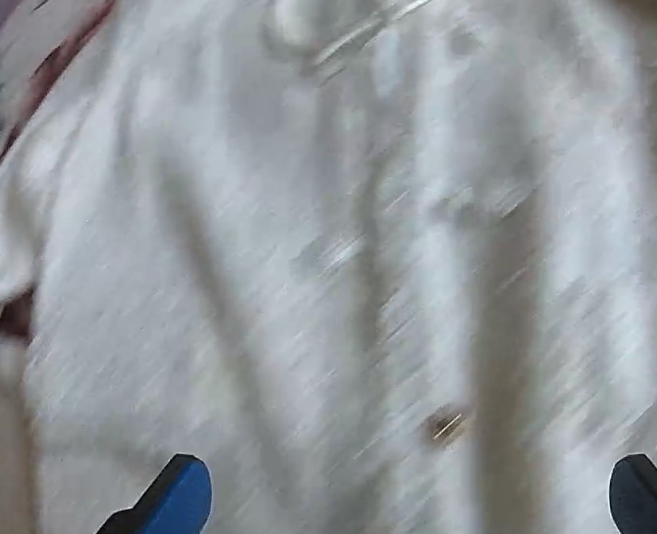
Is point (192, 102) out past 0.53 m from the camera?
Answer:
No.
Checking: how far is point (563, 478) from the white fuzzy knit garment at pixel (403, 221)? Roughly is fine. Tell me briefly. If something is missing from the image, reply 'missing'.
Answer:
Best guess: 0.12 m.
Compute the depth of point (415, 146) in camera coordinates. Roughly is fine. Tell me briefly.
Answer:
0.22 m from the camera.
